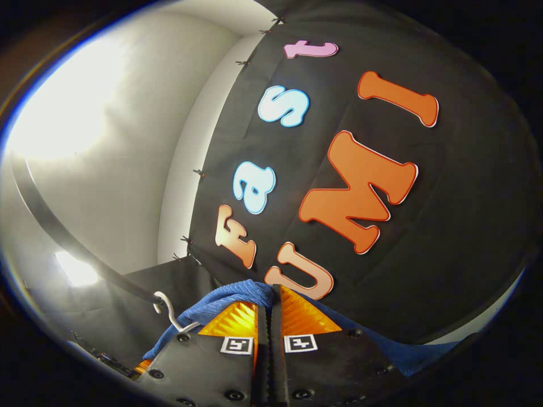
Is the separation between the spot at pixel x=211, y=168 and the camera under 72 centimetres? No
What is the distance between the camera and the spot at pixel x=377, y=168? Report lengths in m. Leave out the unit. 0.505
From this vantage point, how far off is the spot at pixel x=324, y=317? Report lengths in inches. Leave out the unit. 3.4
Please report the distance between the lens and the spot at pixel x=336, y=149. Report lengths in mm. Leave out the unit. 579
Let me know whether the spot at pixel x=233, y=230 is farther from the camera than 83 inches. No
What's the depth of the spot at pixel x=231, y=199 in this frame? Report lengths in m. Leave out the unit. 0.937
